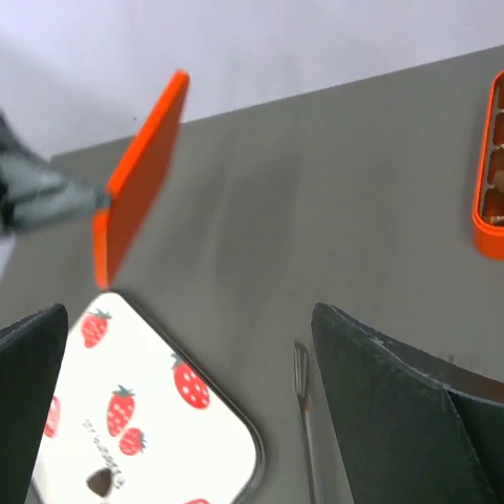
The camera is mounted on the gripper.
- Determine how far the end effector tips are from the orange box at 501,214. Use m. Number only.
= 0.371
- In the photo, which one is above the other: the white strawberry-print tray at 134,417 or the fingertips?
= the fingertips
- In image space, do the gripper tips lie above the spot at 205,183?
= no
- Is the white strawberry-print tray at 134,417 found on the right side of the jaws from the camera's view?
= no
